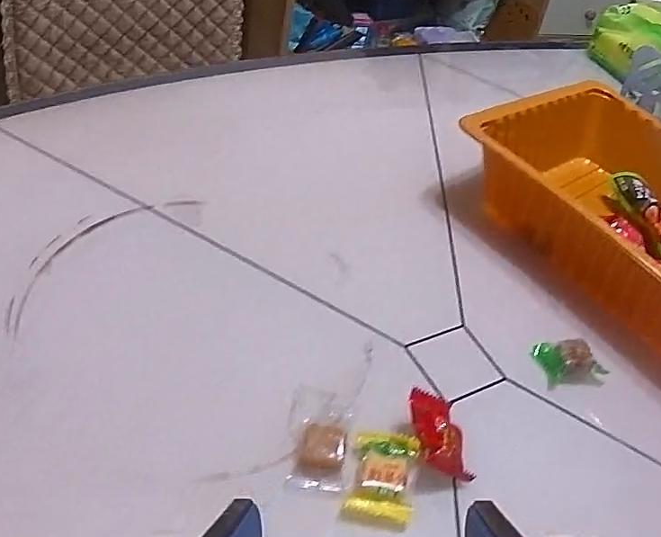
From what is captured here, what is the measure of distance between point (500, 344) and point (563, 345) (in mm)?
40

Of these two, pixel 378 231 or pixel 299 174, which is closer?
pixel 378 231

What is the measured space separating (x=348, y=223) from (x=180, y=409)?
0.19m

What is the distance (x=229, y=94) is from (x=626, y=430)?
41.9 cm

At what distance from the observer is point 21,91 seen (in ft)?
3.44

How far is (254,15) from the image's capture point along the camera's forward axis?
1166 mm

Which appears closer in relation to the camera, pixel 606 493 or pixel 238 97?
pixel 606 493

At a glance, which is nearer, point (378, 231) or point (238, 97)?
point (378, 231)

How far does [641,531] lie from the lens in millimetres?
320

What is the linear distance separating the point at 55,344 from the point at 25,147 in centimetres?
21.0

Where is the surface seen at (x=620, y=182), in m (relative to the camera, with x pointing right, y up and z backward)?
(0.239, 0.077, -0.521)

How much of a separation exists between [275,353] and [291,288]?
53mm

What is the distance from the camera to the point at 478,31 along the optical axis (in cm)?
138.5

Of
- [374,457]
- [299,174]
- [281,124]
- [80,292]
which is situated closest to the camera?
[374,457]

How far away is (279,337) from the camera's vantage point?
1.261 ft

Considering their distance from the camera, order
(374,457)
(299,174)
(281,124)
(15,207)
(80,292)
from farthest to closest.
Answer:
(281,124) → (299,174) → (15,207) → (80,292) → (374,457)

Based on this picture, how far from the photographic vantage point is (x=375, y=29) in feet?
4.22

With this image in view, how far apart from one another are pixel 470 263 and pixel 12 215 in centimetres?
32.0

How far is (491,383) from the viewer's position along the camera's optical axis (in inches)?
15.04

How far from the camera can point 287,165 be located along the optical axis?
1.665 ft

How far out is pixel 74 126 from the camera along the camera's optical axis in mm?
515

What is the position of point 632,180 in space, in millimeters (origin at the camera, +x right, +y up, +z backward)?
(250, 79, -520)

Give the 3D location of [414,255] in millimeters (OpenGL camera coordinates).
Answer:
(56, 9, -453)
